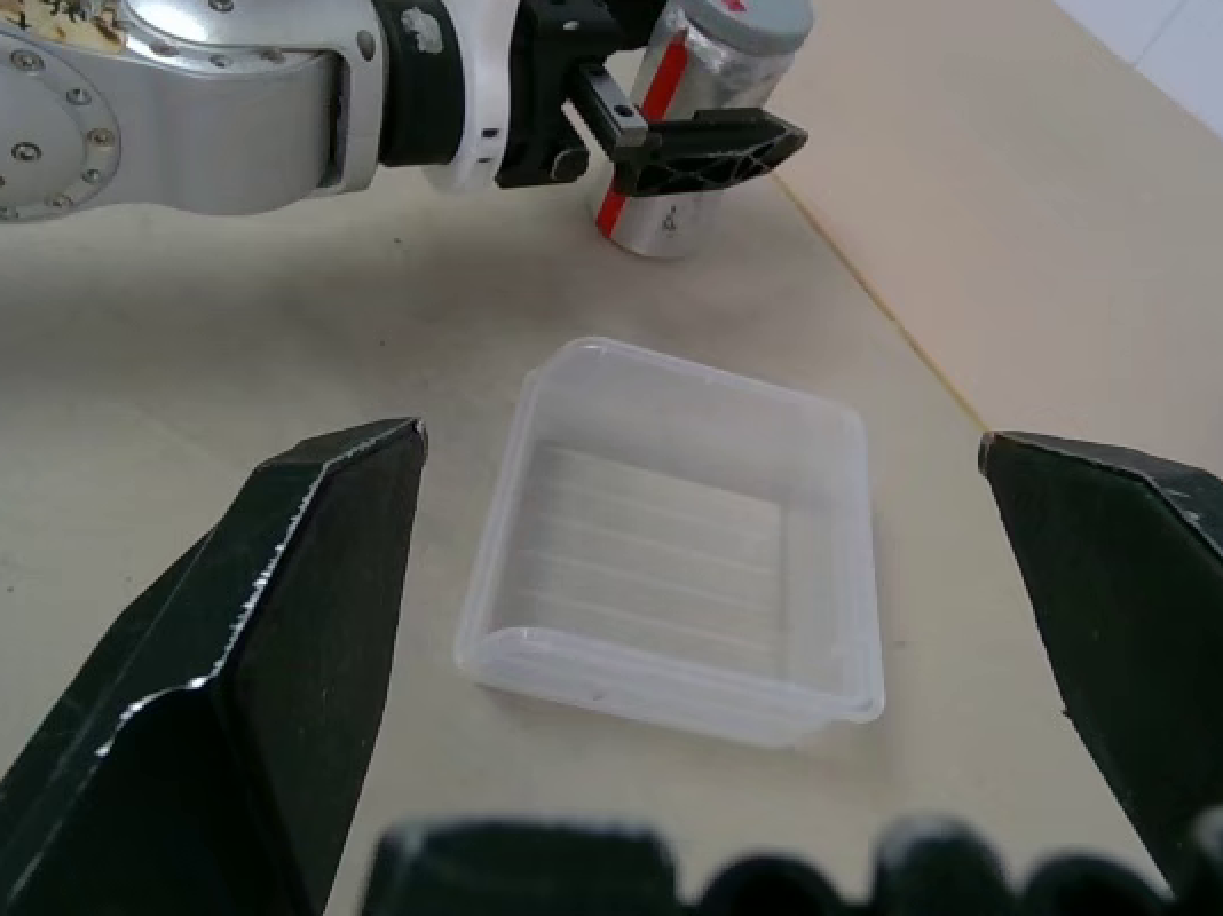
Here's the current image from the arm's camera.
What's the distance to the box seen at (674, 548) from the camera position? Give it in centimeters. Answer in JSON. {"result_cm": 29.3}
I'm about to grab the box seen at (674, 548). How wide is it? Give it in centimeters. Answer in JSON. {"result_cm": 12.0}
